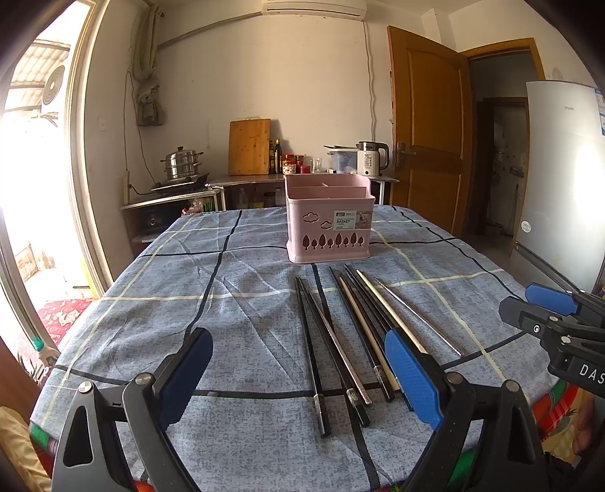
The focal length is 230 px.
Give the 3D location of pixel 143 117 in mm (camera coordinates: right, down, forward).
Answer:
(-1209, -1138, 1221)

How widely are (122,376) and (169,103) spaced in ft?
6.56

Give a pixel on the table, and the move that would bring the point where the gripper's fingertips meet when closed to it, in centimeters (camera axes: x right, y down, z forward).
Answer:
(151, 303), offset (-21.8, 2.2, 15.9)

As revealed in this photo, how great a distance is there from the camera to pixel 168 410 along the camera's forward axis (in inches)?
2.32

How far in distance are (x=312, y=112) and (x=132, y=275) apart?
1701 millimetres

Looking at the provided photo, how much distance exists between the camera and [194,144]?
1.51 meters

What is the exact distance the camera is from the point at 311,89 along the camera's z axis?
141.6 centimetres

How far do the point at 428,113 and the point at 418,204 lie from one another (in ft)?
2.36

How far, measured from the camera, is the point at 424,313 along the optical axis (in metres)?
0.27

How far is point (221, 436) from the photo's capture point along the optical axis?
138 mm

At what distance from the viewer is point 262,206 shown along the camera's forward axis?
5.467ft

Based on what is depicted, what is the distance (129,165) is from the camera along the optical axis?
120.0 cm

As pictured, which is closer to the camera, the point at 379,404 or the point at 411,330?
the point at 379,404

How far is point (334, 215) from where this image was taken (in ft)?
1.21

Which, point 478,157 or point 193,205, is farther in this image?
point 478,157

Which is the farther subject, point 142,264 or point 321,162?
point 321,162

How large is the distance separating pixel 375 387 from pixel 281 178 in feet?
4.65

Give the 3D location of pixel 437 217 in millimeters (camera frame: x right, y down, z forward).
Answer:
(1107, -383, 1612)
